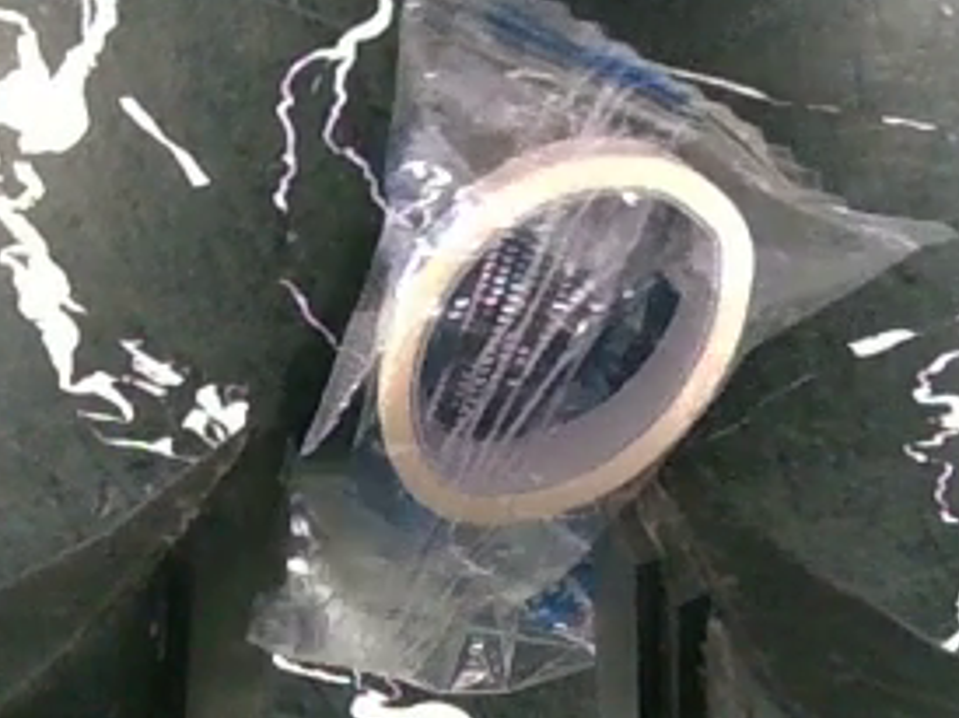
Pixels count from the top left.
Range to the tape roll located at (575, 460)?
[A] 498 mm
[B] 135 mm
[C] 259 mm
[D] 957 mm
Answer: [B] 135 mm
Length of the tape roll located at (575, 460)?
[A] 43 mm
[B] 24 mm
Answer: [A] 43 mm
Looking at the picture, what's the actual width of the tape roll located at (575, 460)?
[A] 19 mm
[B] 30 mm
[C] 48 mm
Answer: [B] 30 mm
